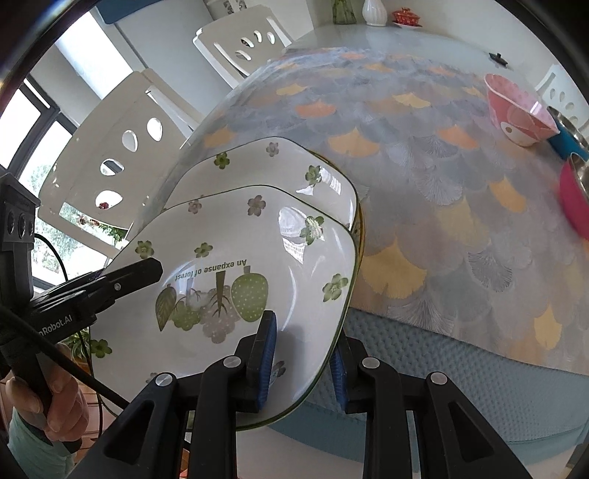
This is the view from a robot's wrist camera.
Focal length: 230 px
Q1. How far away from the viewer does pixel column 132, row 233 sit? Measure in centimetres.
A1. 26.6 centimeters.

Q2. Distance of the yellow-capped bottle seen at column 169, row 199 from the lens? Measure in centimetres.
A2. Can't see any yellow-capped bottle.

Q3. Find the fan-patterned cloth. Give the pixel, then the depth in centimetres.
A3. column 423, row 165, 19.0 centimeters

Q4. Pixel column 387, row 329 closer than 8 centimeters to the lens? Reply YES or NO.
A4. NO.

